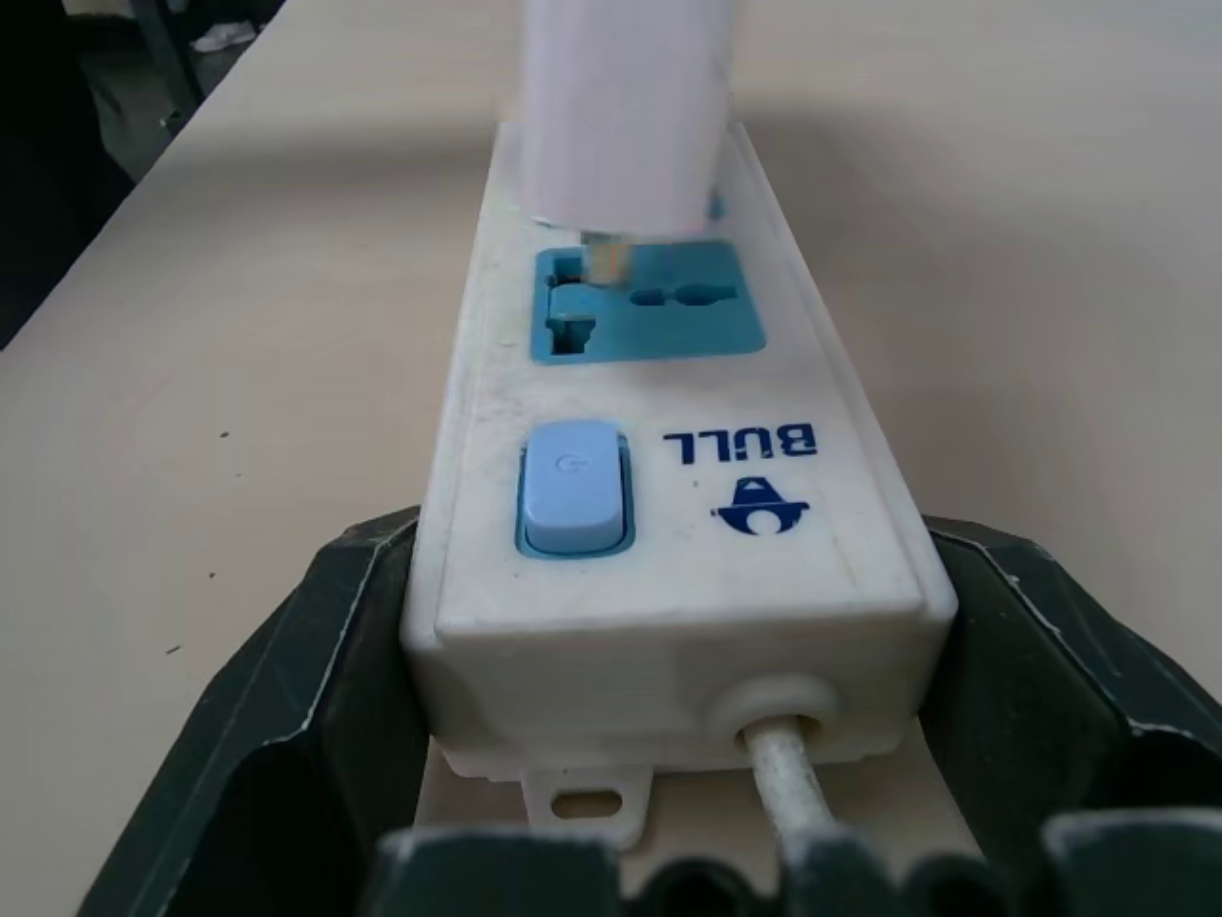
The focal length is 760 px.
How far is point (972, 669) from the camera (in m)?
0.073
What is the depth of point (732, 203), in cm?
13.7
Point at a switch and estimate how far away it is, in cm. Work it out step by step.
Location: (569, 469)
Opposite edges: (523, 490), (624, 485)
Apparent size = √((624 − 523)² + (490 − 485)²) = 101 px
Real size ≈ 1.1 cm
Depth = focal length × real size ÷ apparent size = 760 × 1.1 ÷ 101 = 8.3 cm
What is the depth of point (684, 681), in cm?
7.6
